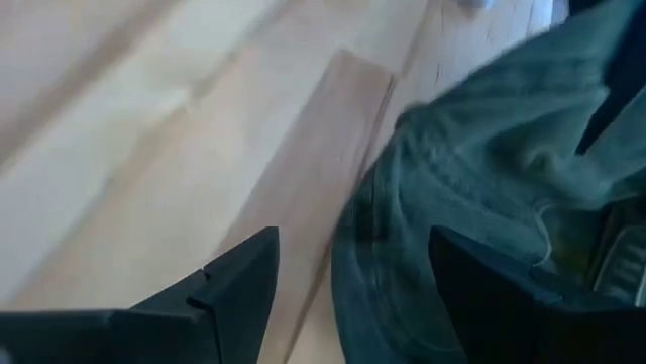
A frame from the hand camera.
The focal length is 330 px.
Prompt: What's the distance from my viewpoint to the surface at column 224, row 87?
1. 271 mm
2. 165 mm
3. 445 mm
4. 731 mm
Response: 2.

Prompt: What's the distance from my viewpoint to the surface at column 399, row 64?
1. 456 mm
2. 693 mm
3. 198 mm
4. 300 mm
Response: 3.

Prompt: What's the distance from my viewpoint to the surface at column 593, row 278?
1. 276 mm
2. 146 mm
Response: 2.

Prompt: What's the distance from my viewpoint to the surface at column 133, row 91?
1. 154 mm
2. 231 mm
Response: 1.

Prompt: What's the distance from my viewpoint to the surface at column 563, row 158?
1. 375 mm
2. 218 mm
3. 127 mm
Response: 3.

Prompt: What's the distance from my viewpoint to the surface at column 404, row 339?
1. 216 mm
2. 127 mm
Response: 2.

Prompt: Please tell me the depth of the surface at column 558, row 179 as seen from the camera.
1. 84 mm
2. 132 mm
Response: 2.

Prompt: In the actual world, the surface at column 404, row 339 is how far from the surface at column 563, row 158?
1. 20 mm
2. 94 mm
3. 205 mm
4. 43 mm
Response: 2.

